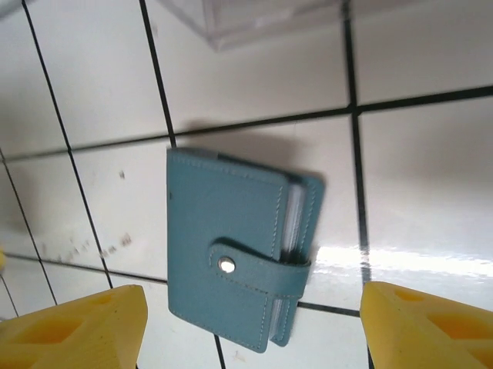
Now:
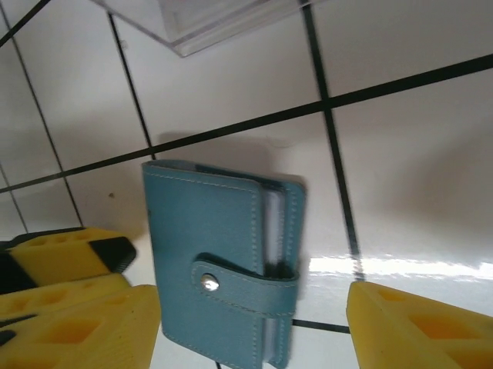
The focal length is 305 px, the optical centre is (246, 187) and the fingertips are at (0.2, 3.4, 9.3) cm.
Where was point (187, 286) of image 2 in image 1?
[203, 267]
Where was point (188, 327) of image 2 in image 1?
[198, 305]
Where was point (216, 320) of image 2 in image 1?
[227, 299]
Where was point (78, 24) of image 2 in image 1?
out of view
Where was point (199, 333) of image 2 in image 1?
[207, 311]
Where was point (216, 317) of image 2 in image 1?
[228, 296]
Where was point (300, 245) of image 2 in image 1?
[313, 235]
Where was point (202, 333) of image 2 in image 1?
[211, 311]
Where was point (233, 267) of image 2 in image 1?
[250, 251]
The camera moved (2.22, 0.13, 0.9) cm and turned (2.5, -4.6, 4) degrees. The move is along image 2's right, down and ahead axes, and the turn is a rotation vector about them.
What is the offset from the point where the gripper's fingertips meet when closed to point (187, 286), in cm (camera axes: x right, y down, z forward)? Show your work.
In image 1: (203, 267)
Lens distortion: small
With the camera's turn undone = (203, 267) rotated by (-2.5, 4.6, -4) degrees = (234, 283)
Disparity in x = 234 - 187 = 47 px
Pixels from centre = 234 - 246 = -12 px
Depth = (focal length * move right - pixels from centre * move ahead) / disparity = (305 * 2.22 - (-12) * 0.9) / 47 = (677.1 - (-10.8)) / 47 = 687.9 / 47 = 14.6 cm
Right of the camera = (x - centre x) * depth / focal length = (187 - 246) * 14.6 / 305 = -2.8 cm
Down from the camera = (y - centre y) * depth / focal length = (286 - 187) * 14.6 / 305 = 4.7 cm
Offset = (right, down, depth) - fingertips = (-2.8, 4.7, 14.6) - (0.2, 3.4, 9.3) = (-3.0, 1.3, 5.3) cm
Between the fingers? no
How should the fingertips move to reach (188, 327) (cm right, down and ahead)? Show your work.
In image 1: (198, 305)
Lens distortion: small
With the camera's turn undone = (198, 305) rotated by (-2.5, 4.6, -4) degrees = (231, 322)
Disparity in x = 231 - 188 = 43 px
Pixels from centre = 231 - 246 = -15 px
Depth = (focal length * move right - pixels from centre * move ahead) / disparity = (305 * 2.22 - (-15) * 0.9) / 43 = (677.1 - (-13.5)) / 43 = 690.6 / 43 = 16.1 cm
Right of the camera = (x - centre x) * depth / focal length = (188 - 246) * 16.1 / 305 = -3.1 cm
Down from the camera = (y - centre y) * depth / focal length = (327 - 187) * 16.1 / 305 = 7.4 cm
Offset = (right, down, depth) - fingertips = (-3.1, 7.4, 16.1) - (0.2, 3.4, 9.3) = (-3.3, 4.0, 6.8) cm
Between the fingers? no
